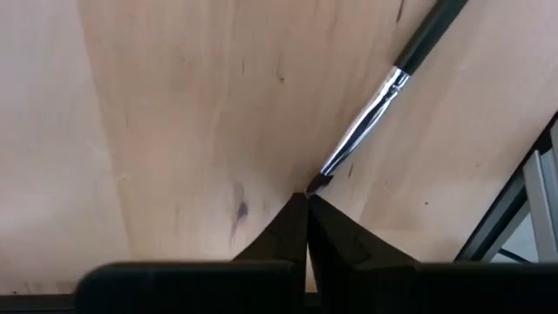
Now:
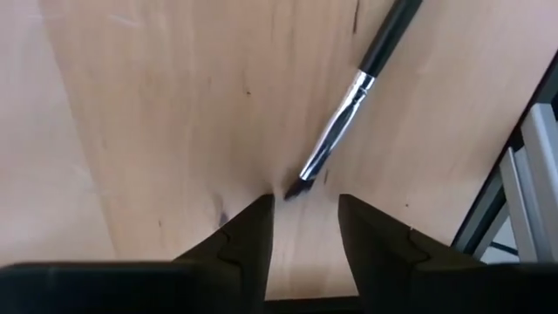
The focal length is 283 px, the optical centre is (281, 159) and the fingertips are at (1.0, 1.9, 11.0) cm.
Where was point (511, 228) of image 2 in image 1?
[533, 231]
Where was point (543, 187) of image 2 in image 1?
out of view
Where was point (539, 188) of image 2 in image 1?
out of view
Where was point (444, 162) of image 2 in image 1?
[468, 162]
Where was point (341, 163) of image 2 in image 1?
[367, 157]
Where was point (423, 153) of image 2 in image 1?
[450, 151]
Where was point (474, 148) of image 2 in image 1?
[501, 149]
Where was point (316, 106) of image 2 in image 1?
[351, 98]
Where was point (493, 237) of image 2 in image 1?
[507, 240]
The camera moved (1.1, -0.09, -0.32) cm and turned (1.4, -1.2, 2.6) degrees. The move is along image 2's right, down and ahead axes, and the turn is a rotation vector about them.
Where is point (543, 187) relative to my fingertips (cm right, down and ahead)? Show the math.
Same point in image 1: out of view, so can't triangulate
Depth ≈ 9.6 cm
Right of the camera = (x - centre x) × depth / focal length = (543 - 281) × 9.6 / 283 = 8.9 cm
Down from the camera = (y - centre y) × depth / focal length = (187 - 159) × 9.6 / 283 = 0.9 cm
Offset = (right, down, depth) - fingertips = (8.9, 0.9, 9.6) - (1.0, 1.9, 11.0) = (7.9, -1.0, -1.4) cm
Between the fingers? no
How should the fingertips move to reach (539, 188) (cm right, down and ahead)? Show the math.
Same point in image 1: out of view, so can't triangulate
Depth ≈ 9.7 cm
Right of the camera = (x - centre x) × depth / focal length = (539 - 281) × 9.7 / 283 = 8.8 cm
Down from the camera = (y - centre y) × depth / focal length = (188 - 159) × 9.7 / 283 = 1.0 cm
Offset = (right, down, depth) - fingertips = (8.8, 1.0, 9.7) - (1.0, 1.9, 11.0) = (7.8, -0.9, -1.3) cm
Between the fingers? no
